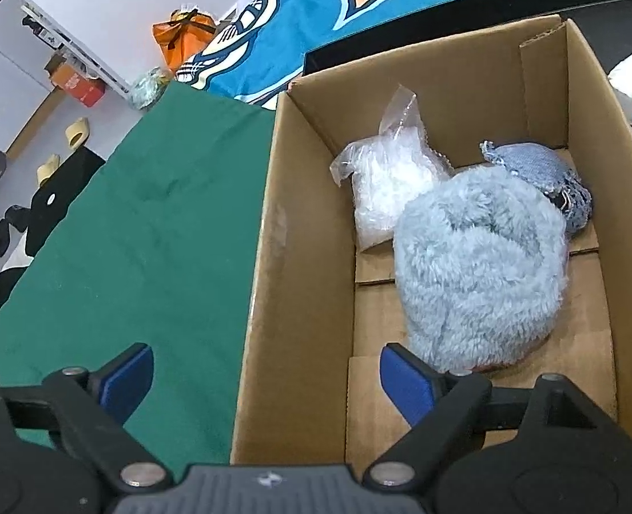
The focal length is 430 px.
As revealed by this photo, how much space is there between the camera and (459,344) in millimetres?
159

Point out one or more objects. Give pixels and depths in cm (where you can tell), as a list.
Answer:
- clear plastic bag [389,181]
- green cloth [137,255]: 38.5 cm

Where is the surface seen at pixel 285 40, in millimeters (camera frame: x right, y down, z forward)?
(-28, -229, 409)

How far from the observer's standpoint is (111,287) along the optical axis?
38.4 cm

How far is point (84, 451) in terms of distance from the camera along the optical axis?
6.1 cm

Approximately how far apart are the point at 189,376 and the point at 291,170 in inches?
7.17

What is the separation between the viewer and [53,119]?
198.9 cm

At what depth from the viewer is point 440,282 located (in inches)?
6.20

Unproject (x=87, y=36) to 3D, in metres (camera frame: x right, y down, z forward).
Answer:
(-0.720, -0.718, 1.093)

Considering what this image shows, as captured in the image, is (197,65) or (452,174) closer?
(452,174)

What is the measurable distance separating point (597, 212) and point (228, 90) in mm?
374

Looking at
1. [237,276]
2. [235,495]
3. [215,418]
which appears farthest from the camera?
[237,276]

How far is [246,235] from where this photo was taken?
33.0 cm

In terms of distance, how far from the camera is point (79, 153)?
42.31 inches

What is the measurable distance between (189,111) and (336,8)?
0.662 ft

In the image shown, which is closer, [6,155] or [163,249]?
[163,249]

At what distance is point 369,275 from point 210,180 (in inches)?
7.91

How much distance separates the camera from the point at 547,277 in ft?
0.489
